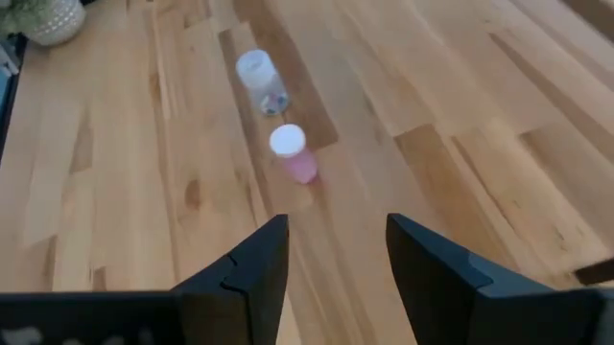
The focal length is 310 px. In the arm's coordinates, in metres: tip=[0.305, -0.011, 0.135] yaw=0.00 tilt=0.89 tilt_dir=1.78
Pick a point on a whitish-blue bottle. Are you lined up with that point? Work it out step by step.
Whitish-blue bottle: pixel (259, 81)
Going straight down, the gripper lands at: (373, 290)
Offset right in the image ≈ -0.084 m
Offset up in the image ≈ 0.174 m
Image right, in the arm's axes = (cos(yaw), sin(yaw)) = (cos(0.00), sin(0.00)) = (1.000, 0.000)
Image up, in the arm's axes = (-sin(yaw), cos(yaw)) = (0.000, 1.000)
Move = offset right * image right + offset up * image up = -0.084 * (1.000, 0.000) + 0.174 * (0.000, 1.000) = (-0.084, 0.174) m
Goal = tip + move = (0.305, -0.011) + (-0.084, 0.174) = (0.221, 0.163) m
Distance to move = sqrt((-0.084)^2 + 0.174^2) = 0.193 m
Lined up (within 0.02 m)? 0.193 >= 0.02, so no
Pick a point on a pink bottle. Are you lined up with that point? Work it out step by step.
Pink bottle: pixel (292, 152)
Going straight down, the gripper lands at: (373, 290)
Offset right in the image ≈ -0.048 m
Offset up in the image ≈ 0.089 m
Image right, in the arm's axes = (cos(yaw), sin(yaw)) = (cos(0.00), sin(0.00)) = (1.000, 0.000)
Image up, in the arm's axes = (-sin(yaw), cos(yaw)) = (0.000, 1.000)
Move = offset right * image right + offset up * image up = -0.048 * (1.000, 0.000) + 0.089 * (0.000, 1.000) = (-0.048, 0.089) m
Goal = tip + move = (0.305, -0.011) + (-0.048, 0.089) = (0.257, 0.078) m
Distance to move = sqrt((-0.048)^2 + 0.089^2) = 0.101 m
Lined up (within 0.02 m)? 0.101 >= 0.02, so no
